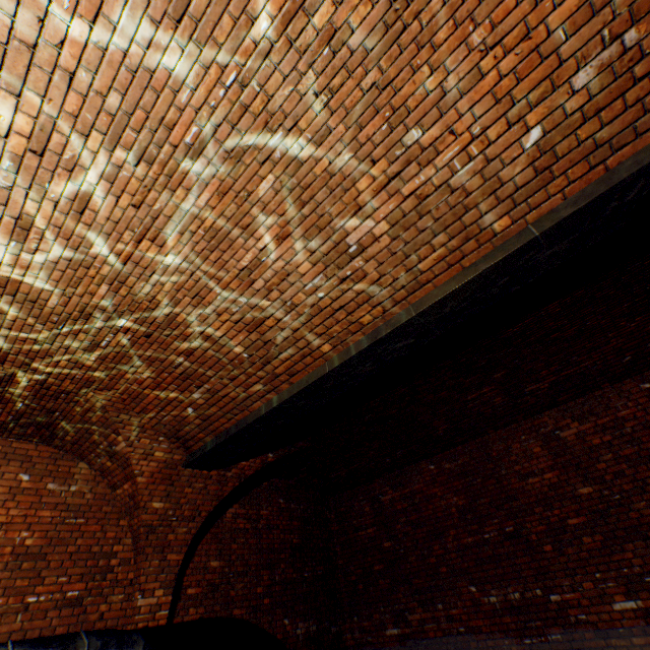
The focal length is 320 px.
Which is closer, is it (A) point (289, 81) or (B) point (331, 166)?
(A) point (289, 81)

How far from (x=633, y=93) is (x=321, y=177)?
2.23 metres

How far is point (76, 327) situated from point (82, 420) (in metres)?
2.14

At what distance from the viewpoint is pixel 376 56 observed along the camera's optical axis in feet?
6.84

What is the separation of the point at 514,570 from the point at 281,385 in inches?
216

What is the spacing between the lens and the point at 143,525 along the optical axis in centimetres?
527

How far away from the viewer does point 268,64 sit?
2.05 metres

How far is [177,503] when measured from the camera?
5.64 m

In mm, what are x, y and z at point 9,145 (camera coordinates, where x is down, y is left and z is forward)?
(-1172, 2062, 2125)

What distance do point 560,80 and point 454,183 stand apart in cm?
86

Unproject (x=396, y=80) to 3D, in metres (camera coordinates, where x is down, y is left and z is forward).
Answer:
(-1.64, -0.48, 2.19)

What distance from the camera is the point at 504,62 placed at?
2145 millimetres

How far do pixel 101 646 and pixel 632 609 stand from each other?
677 cm

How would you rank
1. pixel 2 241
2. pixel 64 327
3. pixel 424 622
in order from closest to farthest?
pixel 2 241
pixel 64 327
pixel 424 622

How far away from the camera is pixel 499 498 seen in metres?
6.36

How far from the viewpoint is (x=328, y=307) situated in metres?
3.49

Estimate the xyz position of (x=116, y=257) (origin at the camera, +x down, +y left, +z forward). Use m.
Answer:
(-0.61, 1.88, 2.93)

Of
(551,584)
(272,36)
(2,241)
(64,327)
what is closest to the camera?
(272,36)

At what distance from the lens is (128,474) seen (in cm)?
528

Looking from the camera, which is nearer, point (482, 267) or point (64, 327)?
point (482, 267)

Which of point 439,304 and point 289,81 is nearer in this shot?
point 289,81

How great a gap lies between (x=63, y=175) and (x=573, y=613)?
8.48m

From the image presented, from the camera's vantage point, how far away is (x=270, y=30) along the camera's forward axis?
1933mm
